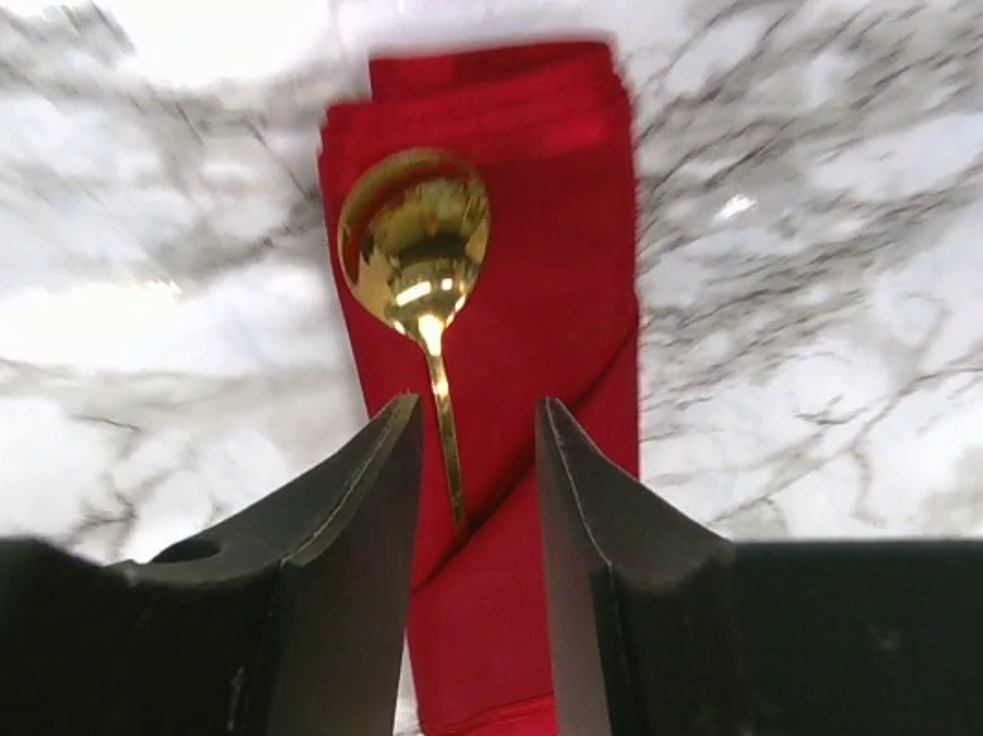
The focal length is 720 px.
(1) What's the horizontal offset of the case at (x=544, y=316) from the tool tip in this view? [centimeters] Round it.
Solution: Right 2 cm.
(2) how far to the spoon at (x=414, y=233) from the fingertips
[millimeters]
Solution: 49 mm.
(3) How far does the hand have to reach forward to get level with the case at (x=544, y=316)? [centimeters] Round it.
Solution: 5 cm.
